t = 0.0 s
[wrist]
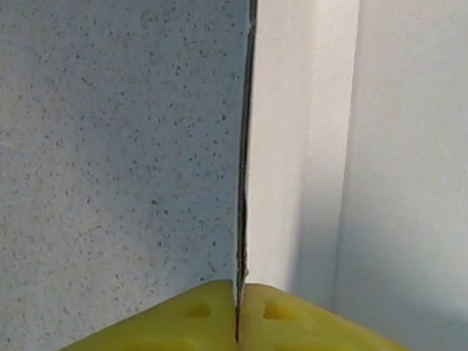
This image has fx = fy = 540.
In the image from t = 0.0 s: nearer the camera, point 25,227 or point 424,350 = point 424,350
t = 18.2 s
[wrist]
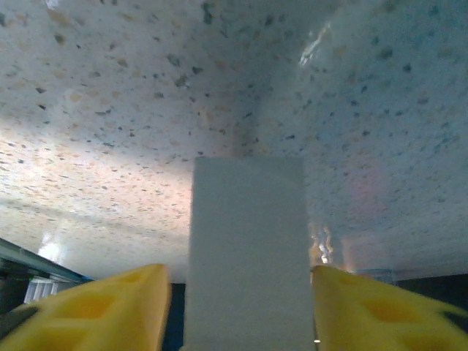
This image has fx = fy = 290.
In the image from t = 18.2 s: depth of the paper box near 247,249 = 8.3 cm
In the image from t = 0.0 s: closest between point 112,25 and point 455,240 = point 455,240
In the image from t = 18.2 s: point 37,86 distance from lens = 7.9 cm
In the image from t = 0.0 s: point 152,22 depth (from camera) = 32.6 cm
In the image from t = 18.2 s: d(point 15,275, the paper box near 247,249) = 54.5 cm
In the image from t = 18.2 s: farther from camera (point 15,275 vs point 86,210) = point 15,275
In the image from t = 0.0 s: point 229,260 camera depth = 31.7 cm
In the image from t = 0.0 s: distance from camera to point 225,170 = 30.9 cm
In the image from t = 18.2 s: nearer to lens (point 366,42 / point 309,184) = point 366,42
